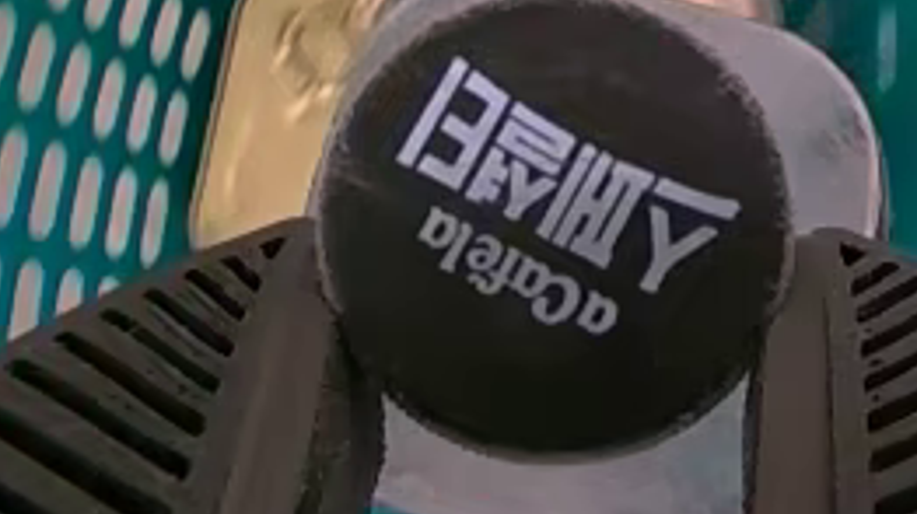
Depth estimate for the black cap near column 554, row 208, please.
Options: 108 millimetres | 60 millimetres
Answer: 108 millimetres
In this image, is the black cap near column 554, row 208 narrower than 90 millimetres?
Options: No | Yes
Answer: Yes
